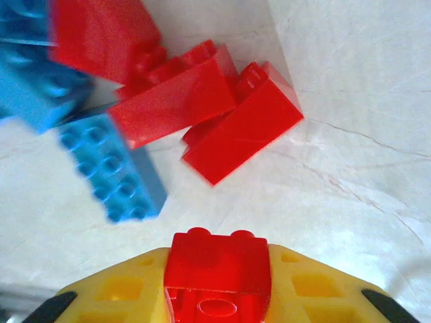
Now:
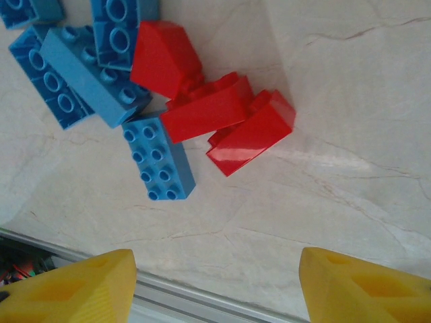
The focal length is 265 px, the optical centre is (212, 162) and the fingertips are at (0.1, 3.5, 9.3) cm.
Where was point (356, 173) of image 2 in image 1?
[369, 162]
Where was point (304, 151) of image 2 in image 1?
[305, 141]
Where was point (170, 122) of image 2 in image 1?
[124, 118]
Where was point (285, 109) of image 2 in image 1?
[285, 87]
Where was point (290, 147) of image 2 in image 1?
[288, 137]
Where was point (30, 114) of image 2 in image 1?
out of view
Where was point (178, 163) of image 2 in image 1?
[143, 173]
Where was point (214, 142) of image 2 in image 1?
[192, 141]
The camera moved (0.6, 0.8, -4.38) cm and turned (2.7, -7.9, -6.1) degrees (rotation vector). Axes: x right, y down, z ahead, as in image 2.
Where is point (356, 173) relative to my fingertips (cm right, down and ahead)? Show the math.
Match in image 1: (369, 162)
Lens distortion: small
Corrected for the turn = (369, 162) rotated by (-2.7, 7.9, 6.1) degrees = (422, 196)
Disparity in x = 422 - 356 = 66 px
Pixels from centre = 422 - 212 = 210 px
Depth = (focal length × move right - pixels from centre × move ahead) / disparity = (265 × 0.6 - 210 × (-4.38)) / 66 = (159 - (-919.8)) / 66 = 1078.8 / 66 = 16.3 cm
Right of the camera = (x - centre x) × depth / focal length = (356 - 212) × 16.3 / 265 = 8.9 cm
Down from the camera = (y - centre y) × depth / focal length = (173 - 162) × 16.3 / 265 = 0.7 cm
Offset = (right, down, depth) - fingertips = (8.9, 0.7, 16.3) - (0.1, 3.5, 9.3) = (8.8, -2.8, 7.0) cm
Between the fingers? no
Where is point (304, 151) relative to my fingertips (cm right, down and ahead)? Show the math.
Match in image 1: (305, 141)
Lens distortion: small
Corrected for the turn = (305, 141) rotated by (-2.7, 7.9, 6.1) degrees = (349, 165)
Disparity in x = 349 - 304 = 45 px
Pixels from centre = 349 - 212 = 137 px
Depth = (focal length × move right - pixels from centre × move ahead) / disparity = (265 × 0.6 - 137 × (-4.38)) / 45 = (159 - (-600.06)) / 45 = 759.06 / 45 = 16.9 cm
Right of the camera = (x - centre x) × depth / focal length = (304 - 212) × 16.9 / 265 = 5.9 cm
Down from the camera = (y - centre y) × depth / focal length = (151 - 162) × 16.9 / 265 = -0.7 cm
Offset = (right, down, depth) - fingertips = (5.9, -0.7, 16.9) - (0.1, 3.5, 9.3) = (5.8, -4.2, 7.6) cm
Between the fingers? no
